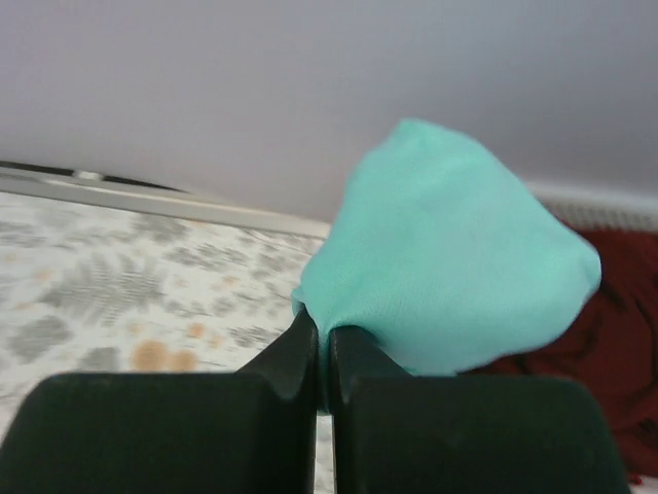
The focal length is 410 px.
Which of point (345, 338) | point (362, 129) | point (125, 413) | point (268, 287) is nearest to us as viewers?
point (125, 413)

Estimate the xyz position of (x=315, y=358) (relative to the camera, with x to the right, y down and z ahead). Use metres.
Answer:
(-0.003, 0.024, 0.092)

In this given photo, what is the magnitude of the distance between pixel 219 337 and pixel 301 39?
12.51 inches

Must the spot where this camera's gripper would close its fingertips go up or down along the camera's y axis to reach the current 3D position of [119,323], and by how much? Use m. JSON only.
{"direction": "down", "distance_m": 0.066}

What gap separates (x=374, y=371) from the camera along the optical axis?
0.080 m

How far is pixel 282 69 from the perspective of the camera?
1.129 ft

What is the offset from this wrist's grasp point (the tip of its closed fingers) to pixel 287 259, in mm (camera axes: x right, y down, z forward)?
(-50, -9, 351)

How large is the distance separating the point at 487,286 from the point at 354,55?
0.244 metres

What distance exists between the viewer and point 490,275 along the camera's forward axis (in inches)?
5.73

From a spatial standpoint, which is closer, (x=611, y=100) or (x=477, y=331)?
(x=477, y=331)

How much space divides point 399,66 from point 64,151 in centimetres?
47.6

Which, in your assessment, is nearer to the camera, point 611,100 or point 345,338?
point 345,338

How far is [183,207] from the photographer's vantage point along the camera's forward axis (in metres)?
0.548

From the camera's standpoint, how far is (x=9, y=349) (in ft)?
1.524

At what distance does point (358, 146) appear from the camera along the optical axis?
40.6 centimetres

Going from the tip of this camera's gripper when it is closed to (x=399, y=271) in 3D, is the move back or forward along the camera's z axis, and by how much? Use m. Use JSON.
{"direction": "back", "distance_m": 0.018}

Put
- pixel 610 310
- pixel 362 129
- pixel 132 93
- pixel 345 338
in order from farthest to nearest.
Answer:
pixel 132 93 > pixel 362 129 > pixel 610 310 > pixel 345 338

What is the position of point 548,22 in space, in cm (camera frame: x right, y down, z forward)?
(14.4, -15.1, 26.2)

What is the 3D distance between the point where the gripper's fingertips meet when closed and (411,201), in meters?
0.051

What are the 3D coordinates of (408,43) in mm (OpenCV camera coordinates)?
(59, -154, 298)

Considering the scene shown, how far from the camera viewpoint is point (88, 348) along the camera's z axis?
1.510 feet

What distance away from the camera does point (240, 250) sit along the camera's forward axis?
509 millimetres

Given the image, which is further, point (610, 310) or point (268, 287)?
point (268, 287)

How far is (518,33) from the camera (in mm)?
273

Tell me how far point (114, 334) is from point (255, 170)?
0.253m

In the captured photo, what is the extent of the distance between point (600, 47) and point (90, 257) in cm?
56.7

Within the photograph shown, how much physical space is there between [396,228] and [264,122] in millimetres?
301
